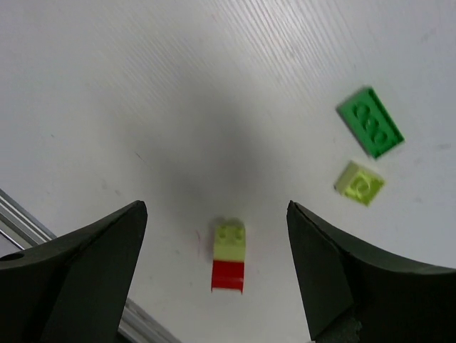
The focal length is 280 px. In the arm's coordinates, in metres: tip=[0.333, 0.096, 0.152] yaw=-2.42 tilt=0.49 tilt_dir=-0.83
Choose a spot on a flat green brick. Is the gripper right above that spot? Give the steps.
Flat green brick: pixel (369, 122)
Spot straight below the gripper: (223, 137)
Offset right in the picture ≈ 0.137 m
Offset up in the picture ≈ 0.018 m
Picture right, in the arm's axes = (cos(yaw), sin(yaw)) = (cos(-2.42), sin(-2.42)) = (-0.751, -0.661)
Picture up, in the arm's axes = (-sin(yaw), cos(yaw)) = (0.661, -0.751)
Move = offset right × picture right + offset up × picture up = 0.137 × (-0.751, -0.661) + 0.018 × (0.661, -0.751) = (-0.091, -0.104) m
Target = tip + move = (0.333, 0.096) + (-0.091, -0.104) = (0.242, -0.008) m
Length of the move = √((-0.091)² + (-0.104)²) = 0.138 m
Lined up (within 0.02 m)? 0.138 ≥ 0.02, so no
